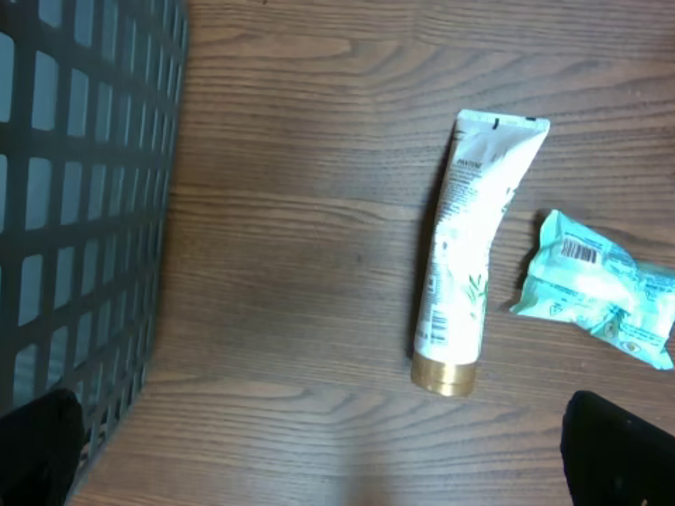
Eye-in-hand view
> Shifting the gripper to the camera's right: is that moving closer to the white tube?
yes
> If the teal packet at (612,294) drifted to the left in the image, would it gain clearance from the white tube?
no
